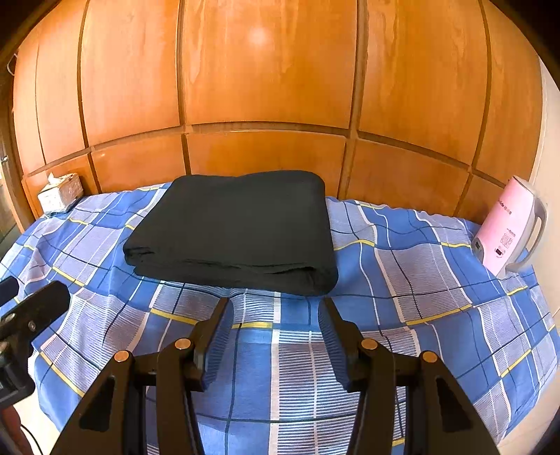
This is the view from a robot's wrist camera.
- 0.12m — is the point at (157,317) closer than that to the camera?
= Nope.
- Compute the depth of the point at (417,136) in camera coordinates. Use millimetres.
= 391
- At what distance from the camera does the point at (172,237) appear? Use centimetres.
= 26
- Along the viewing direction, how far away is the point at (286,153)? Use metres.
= 0.46
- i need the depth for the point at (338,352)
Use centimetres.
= 7
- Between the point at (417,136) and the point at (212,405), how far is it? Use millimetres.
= 622
